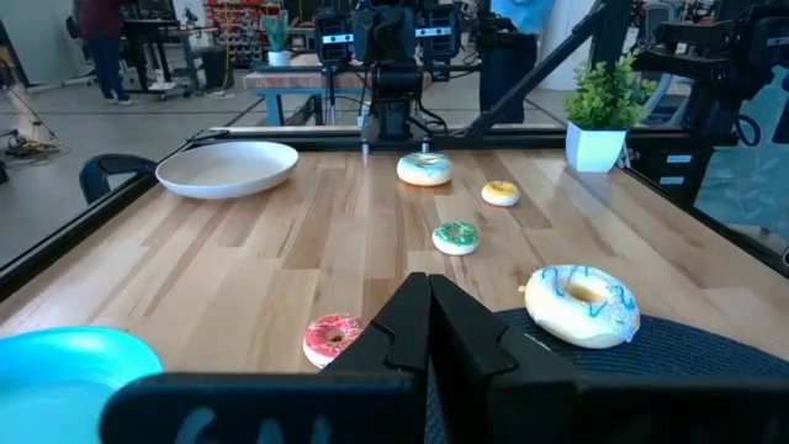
Which way would a fan aimed from the pink-frosted donut located at [335, 331] at the yellow frosted donut located at [499, 191] push the air, right or left as seen by the camera? Answer: Right
If y increases upward from the bottom of the image, is the y of the white frosted donut located at [582, 306] minus the y of the yellow frosted donut located at [499, 191] positive or negative? Answer: Negative
If the white frosted donut located at [582, 306] tows the pink-frosted donut located at [335, 331] behind it, which way is the pair heading in the image, right or left? Answer: Right
Assuming the yellow frosted donut located at [499, 191] and the pink-frosted donut located at [335, 331] were identical in real size, which would cover more pixels, the yellow frosted donut located at [499, 191] or the pink-frosted donut located at [335, 331]? Answer: The pink-frosted donut
If the yellow frosted donut located at [499, 191] were moved to exactly where the white frosted donut located at [582, 306] is, would it look bigger in the photo? Answer: Yes
When the white frosted donut located at [582, 306] is dragged toward the photo's centre, which side of it trails, right or left? Answer: Right
